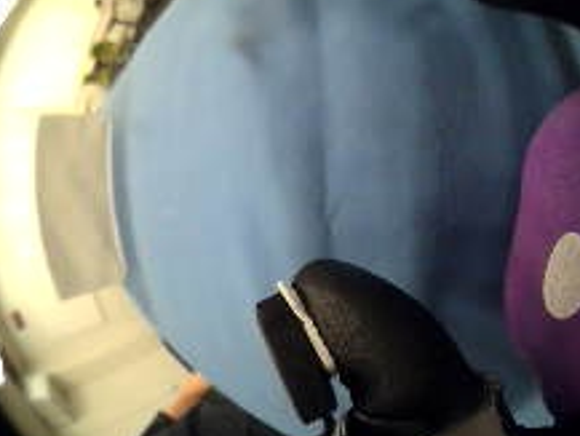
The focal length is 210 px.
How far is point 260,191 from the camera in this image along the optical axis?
3.74 inches

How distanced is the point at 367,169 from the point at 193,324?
0.194 metres

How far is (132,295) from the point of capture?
338 mm

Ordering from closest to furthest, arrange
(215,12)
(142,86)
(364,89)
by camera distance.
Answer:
(364,89)
(215,12)
(142,86)

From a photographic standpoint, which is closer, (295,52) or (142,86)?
(295,52)

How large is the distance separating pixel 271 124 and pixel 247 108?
0.019m

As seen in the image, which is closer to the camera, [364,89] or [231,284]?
[364,89]

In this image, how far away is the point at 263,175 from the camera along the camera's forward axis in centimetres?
9.2

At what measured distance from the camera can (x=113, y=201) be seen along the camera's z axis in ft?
0.993

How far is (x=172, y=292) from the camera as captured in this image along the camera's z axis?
0.185m

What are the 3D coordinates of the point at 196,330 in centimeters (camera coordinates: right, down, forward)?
(-8.3, 10.7, 17.1)

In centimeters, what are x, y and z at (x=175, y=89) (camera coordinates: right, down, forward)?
(-9.2, -9.8, 12.8)

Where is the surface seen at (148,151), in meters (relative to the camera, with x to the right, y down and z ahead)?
(-0.140, -0.061, 0.169)

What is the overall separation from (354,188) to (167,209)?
153 millimetres

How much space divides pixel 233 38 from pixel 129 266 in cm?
36.9

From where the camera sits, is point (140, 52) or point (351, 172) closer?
point (351, 172)

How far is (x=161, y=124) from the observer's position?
0.480 ft

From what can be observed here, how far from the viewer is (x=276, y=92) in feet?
0.261

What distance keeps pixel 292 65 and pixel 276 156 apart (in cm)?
4.1

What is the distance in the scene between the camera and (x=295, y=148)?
80mm

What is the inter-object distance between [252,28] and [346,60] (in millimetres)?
62

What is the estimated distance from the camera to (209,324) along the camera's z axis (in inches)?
6.01

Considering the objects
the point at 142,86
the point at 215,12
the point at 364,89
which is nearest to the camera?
the point at 364,89
